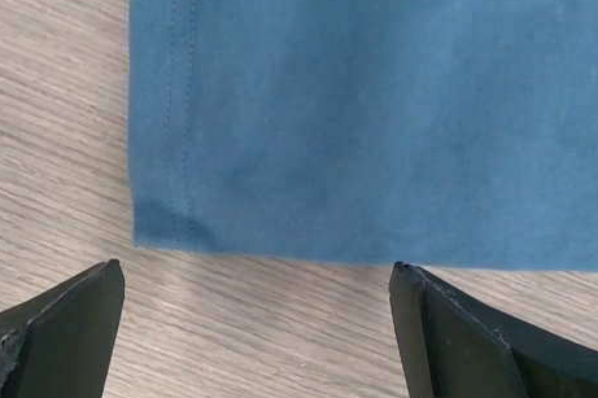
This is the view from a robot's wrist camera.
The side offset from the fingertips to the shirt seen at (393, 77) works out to 42 mm right.
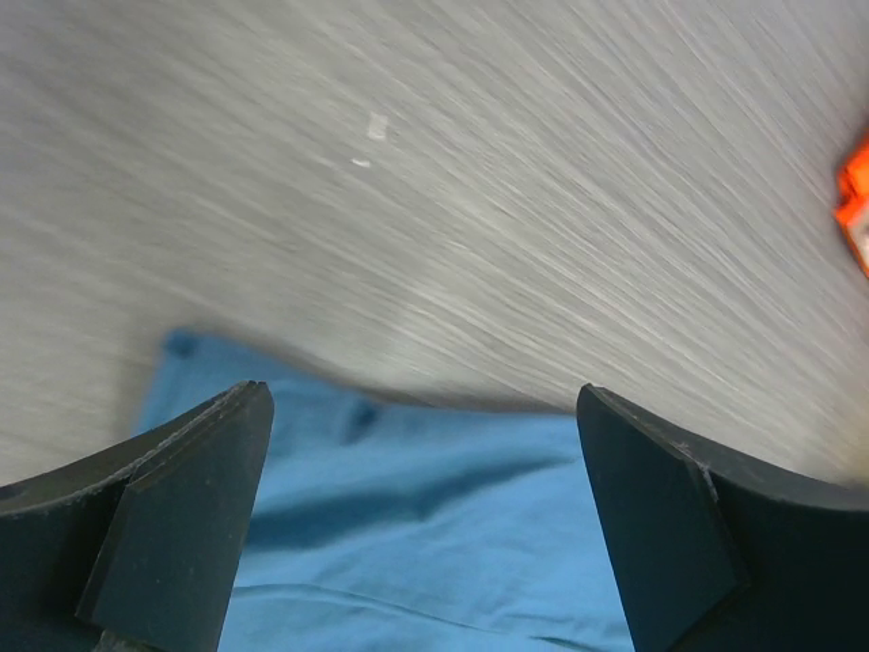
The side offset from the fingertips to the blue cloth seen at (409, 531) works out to 10 mm left.
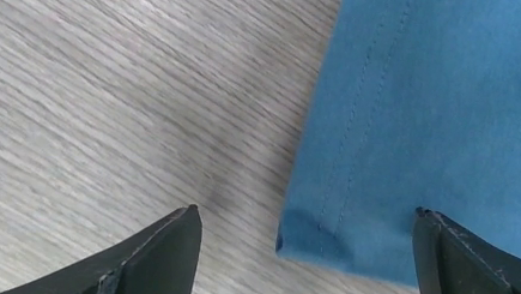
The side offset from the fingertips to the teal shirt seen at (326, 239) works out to 6 mm right.
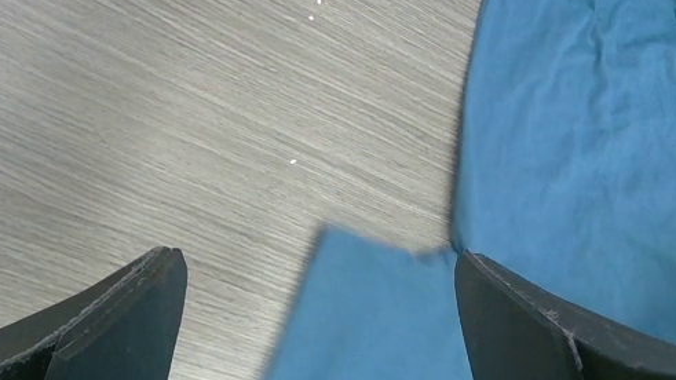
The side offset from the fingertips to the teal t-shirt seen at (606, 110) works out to 233 mm right.
